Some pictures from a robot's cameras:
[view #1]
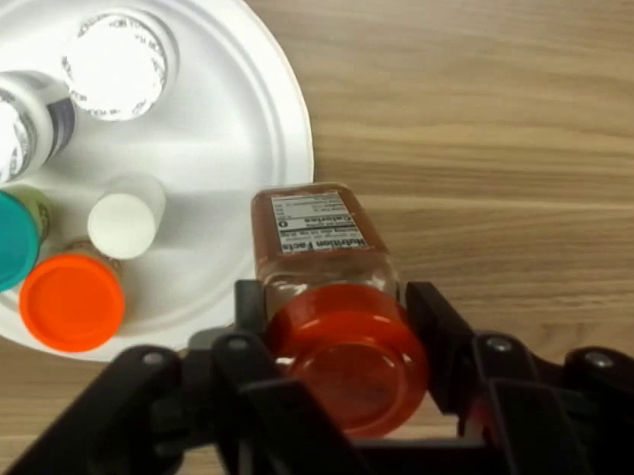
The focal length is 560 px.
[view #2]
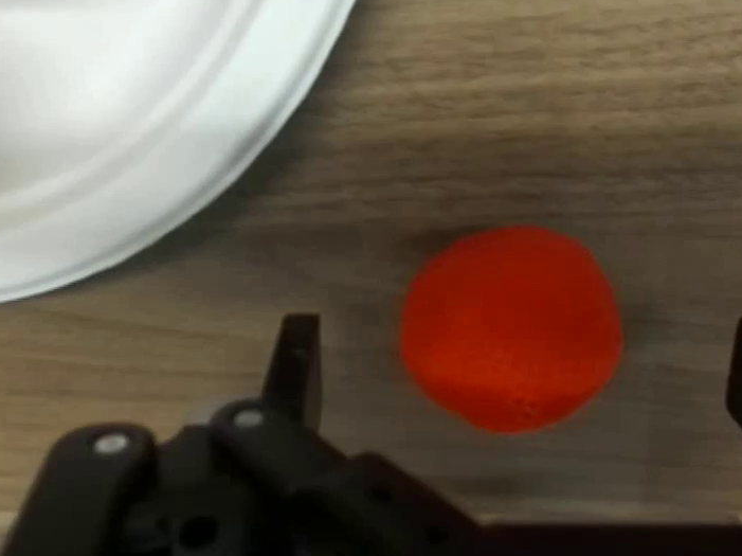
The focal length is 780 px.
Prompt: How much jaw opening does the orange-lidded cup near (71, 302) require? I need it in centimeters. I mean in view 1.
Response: 5.1

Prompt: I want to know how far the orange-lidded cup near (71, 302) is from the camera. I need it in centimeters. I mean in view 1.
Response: 27.6

